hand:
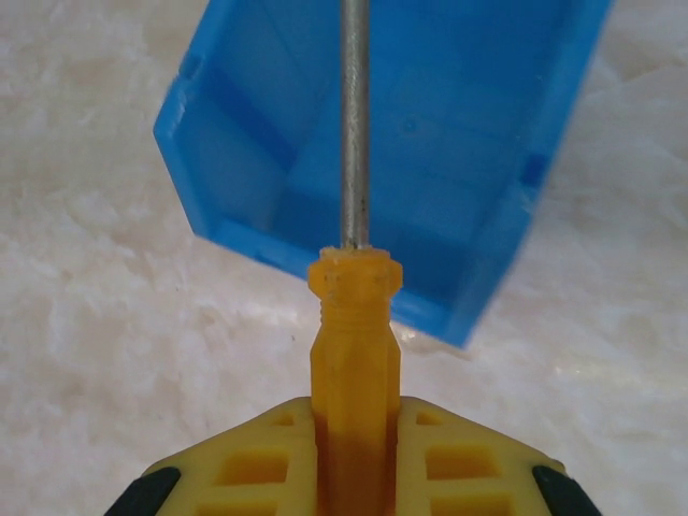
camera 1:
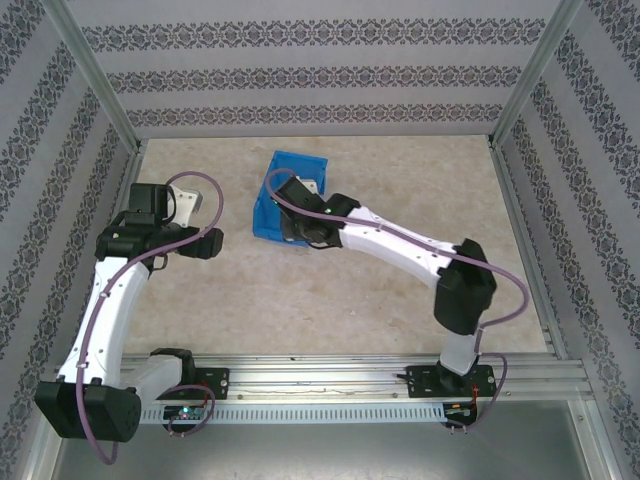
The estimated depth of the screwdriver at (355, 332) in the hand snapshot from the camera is 7.6 centimeters.
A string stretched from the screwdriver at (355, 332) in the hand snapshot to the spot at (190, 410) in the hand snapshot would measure 24.0 centimeters.
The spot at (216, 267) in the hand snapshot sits 28.6 centimeters from the camera.
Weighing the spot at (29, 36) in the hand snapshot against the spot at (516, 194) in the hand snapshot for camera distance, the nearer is the spot at (516, 194) in the hand snapshot.
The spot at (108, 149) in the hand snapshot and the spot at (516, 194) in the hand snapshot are 30.4 centimeters apart.
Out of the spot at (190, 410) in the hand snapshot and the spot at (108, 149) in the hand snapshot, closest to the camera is the spot at (190, 410) in the hand snapshot.
